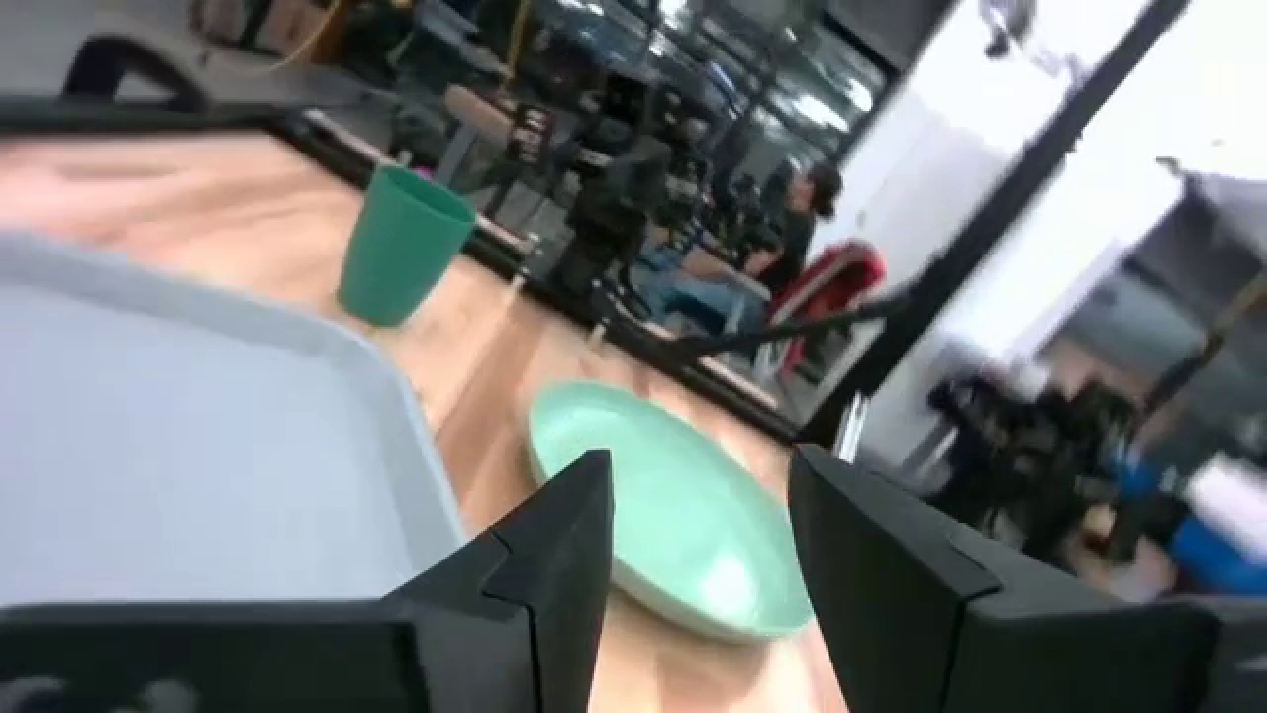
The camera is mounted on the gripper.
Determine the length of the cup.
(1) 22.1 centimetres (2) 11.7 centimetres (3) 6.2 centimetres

(2)

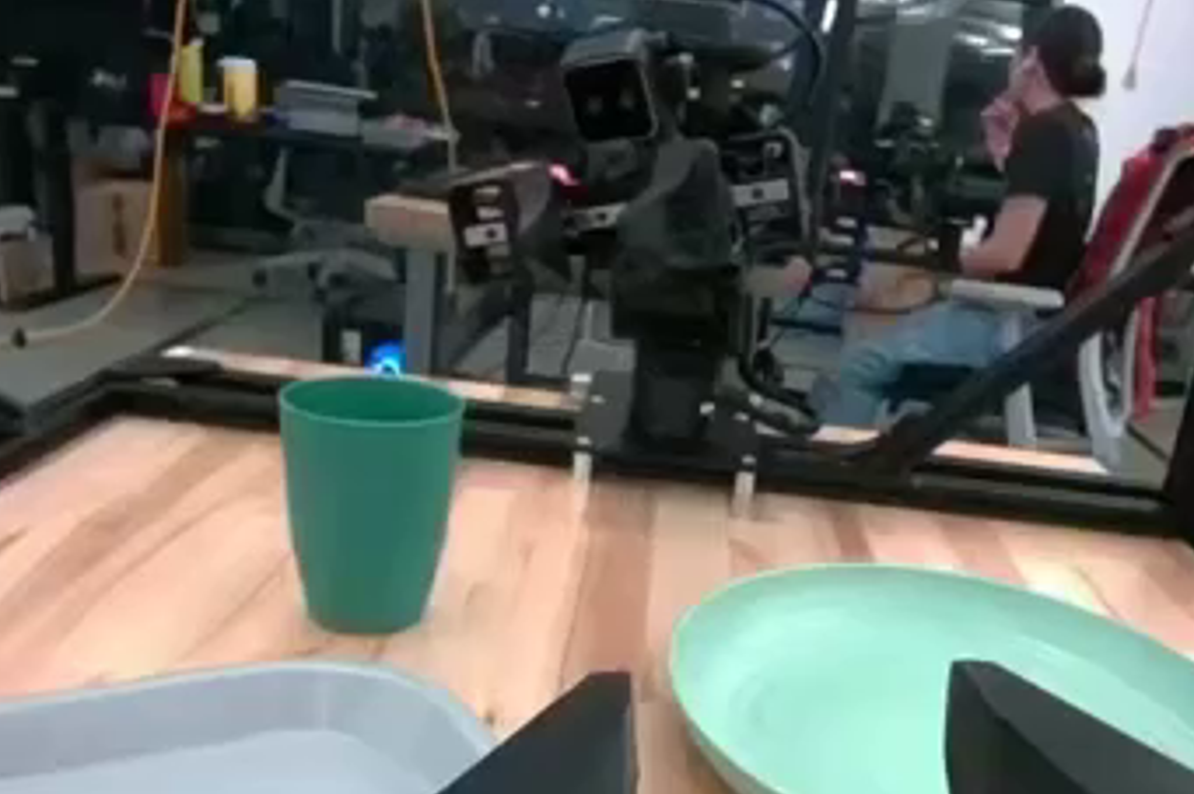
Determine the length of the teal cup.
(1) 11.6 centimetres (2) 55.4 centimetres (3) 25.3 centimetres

(1)

